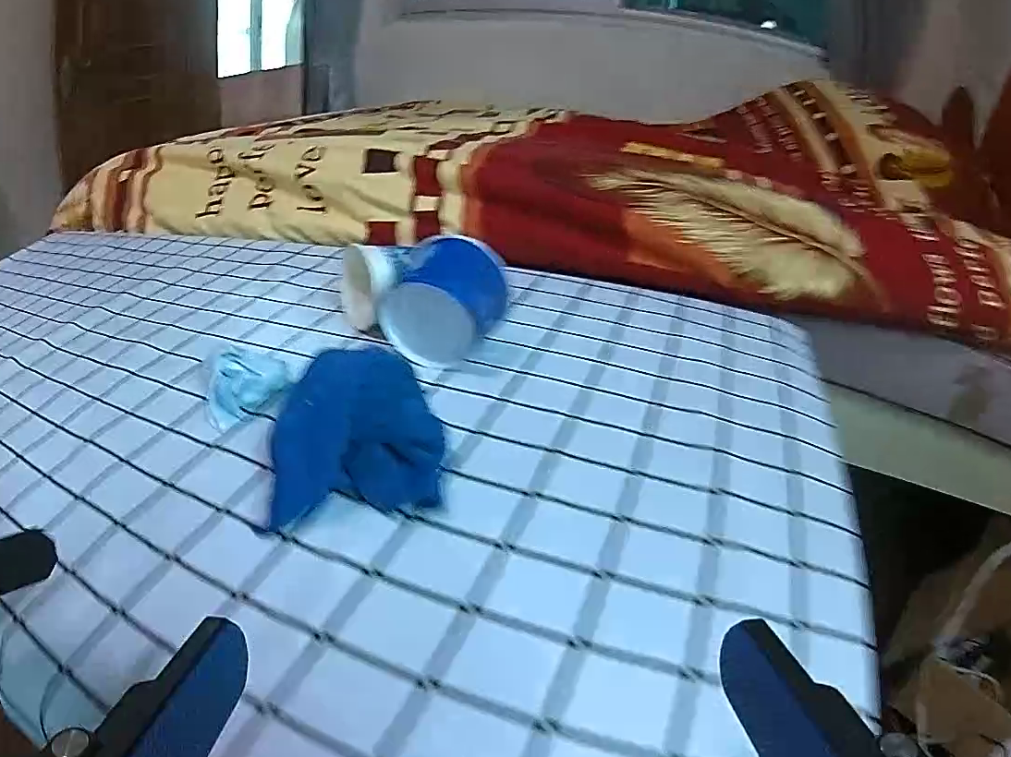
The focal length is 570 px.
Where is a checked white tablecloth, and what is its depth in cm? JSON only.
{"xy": [568, 561], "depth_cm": 24.3}
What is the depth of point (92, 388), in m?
0.358
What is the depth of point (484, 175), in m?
0.568
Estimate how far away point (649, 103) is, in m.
1.590
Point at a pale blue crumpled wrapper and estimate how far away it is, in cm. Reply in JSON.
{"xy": [241, 381], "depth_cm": 32.7}
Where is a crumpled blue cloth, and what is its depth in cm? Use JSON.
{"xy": [357, 438], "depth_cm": 25.8}
